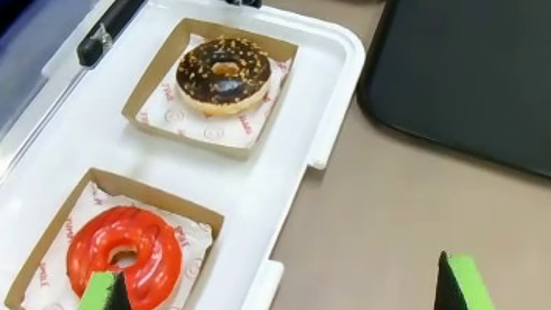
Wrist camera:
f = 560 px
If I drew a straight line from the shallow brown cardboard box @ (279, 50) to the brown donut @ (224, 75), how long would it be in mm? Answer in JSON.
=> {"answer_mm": 70}
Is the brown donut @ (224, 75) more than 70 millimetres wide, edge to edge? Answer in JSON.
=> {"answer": true}
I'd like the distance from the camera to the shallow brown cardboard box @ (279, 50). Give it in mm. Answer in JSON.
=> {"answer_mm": 580}
